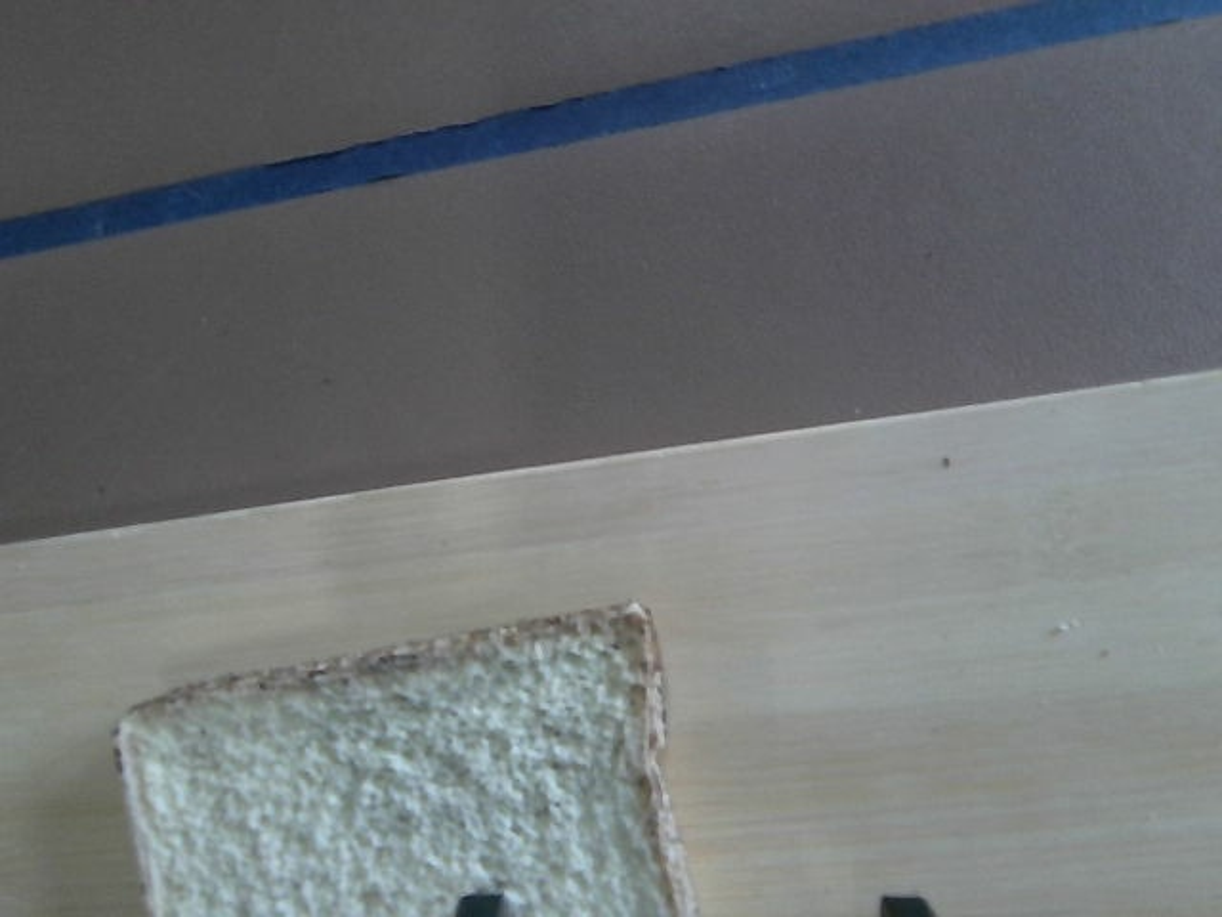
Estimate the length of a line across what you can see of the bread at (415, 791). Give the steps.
Real span ≈ 11.2 cm
Endpoints: (131, 830), (659, 759)
Apparent span = √((659 - 131)² + (830 - 759)²) = 533 px
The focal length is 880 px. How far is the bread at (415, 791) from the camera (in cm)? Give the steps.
Depth = focal length × real span / apparent span = 880 × 11.2 / 533 = 18.5 cm
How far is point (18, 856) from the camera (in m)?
0.196
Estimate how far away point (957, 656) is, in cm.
16.6
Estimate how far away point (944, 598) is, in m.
0.168
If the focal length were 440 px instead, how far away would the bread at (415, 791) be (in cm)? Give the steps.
Depth = focal length × real span / apparent span = 440 × 11.2 / 533 = 9.2 cm
